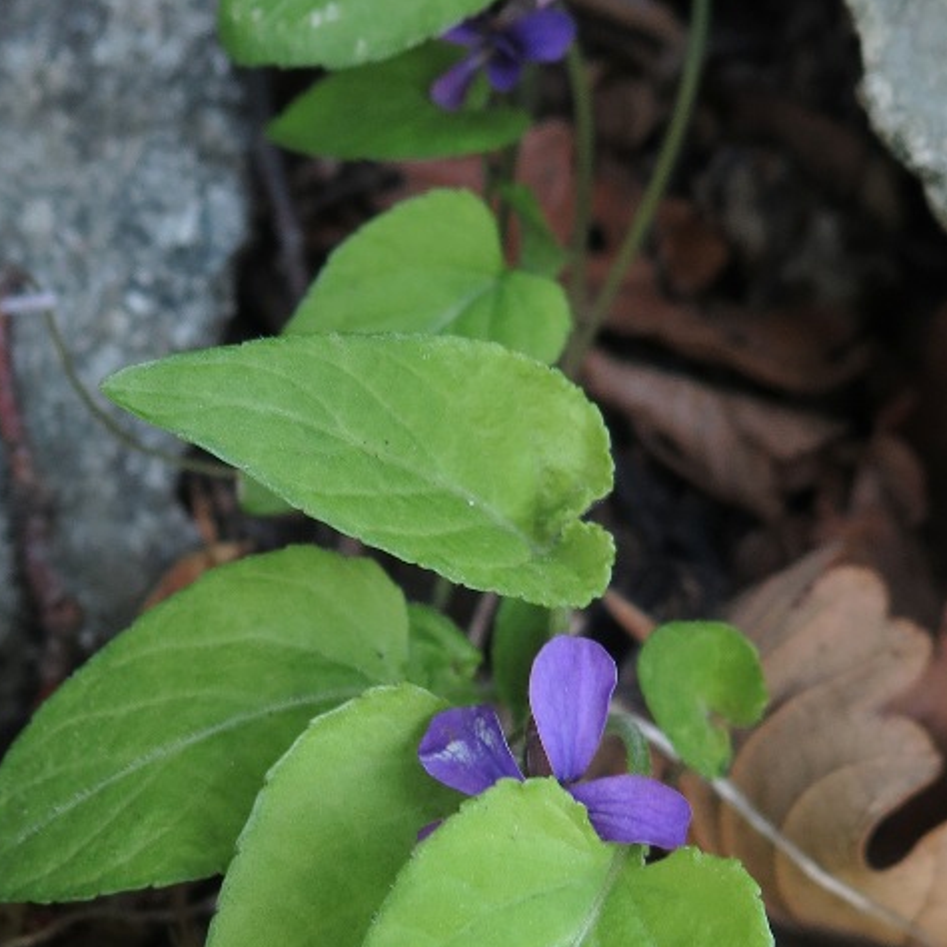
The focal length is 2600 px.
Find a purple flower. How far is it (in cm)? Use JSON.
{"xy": [562, 744], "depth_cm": 18.4}
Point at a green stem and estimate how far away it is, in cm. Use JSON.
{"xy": [658, 166], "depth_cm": 26.5}
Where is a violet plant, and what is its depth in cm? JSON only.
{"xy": [352, 702], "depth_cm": 18.0}
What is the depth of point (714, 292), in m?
0.278
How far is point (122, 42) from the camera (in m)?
0.245
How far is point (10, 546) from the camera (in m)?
0.235
